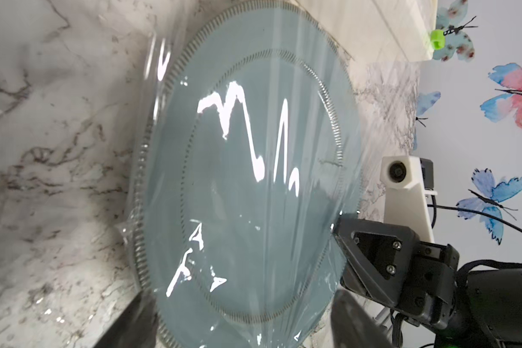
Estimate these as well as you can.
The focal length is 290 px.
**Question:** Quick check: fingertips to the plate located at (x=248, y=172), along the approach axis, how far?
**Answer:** That'd be 89 mm.

